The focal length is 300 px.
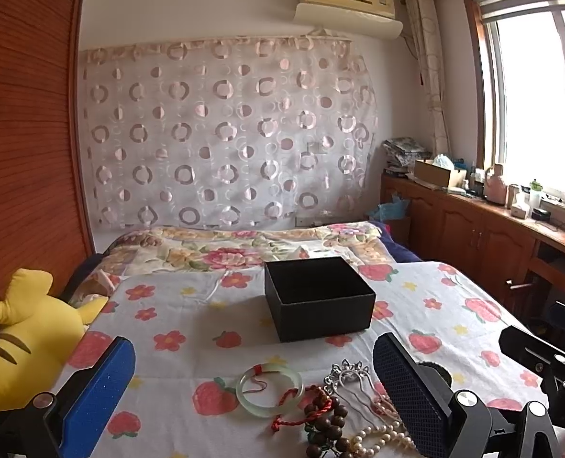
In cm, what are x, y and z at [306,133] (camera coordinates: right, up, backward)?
(19.1, 73.0, -217.9)

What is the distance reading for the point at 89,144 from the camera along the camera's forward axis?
184.0 cm

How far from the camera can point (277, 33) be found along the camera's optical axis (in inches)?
75.14

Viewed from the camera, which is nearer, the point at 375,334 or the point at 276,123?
the point at 375,334

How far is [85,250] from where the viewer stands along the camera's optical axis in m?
1.155

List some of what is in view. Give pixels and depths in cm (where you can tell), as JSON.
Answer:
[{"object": "silver hair comb", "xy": [346, 374], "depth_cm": 28.9}, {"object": "green jade bangle", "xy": [270, 391]}, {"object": "yellow plush toy", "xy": [16, 346], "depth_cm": 37.4}, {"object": "floral quilt", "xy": [236, 250], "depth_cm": 135.0}]

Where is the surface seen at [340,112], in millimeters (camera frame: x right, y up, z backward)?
(466, 915, -2166)

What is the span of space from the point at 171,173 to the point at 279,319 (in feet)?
6.462

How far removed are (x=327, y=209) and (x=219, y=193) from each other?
2.844 feet

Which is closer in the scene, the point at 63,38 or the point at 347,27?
the point at 63,38

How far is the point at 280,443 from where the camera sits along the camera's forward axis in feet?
0.694

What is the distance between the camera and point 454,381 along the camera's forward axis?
0.890 feet

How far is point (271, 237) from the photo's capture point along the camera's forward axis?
59.08 inches

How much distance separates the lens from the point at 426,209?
1.868 meters

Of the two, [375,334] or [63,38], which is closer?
[375,334]

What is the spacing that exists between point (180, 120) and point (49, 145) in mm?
1221

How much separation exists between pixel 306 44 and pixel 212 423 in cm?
239.2

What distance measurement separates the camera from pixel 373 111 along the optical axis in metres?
2.211
